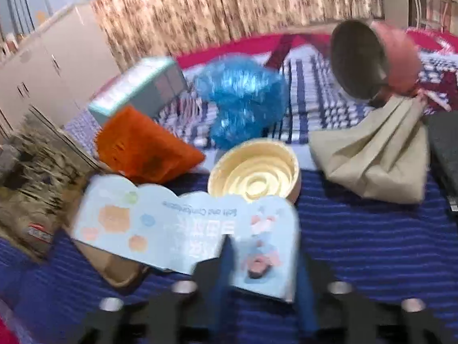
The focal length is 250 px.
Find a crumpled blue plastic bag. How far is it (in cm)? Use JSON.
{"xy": [243, 93], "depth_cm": 17.4}
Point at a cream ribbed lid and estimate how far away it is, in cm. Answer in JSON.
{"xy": [253, 170], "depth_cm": 16.3}
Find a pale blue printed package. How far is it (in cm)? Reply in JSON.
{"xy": [163, 222], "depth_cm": 14.5}
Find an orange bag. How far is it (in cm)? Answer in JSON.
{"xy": [143, 150], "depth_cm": 15.8}
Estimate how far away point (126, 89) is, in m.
0.23
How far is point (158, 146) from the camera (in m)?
0.16
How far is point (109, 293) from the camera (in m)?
0.12
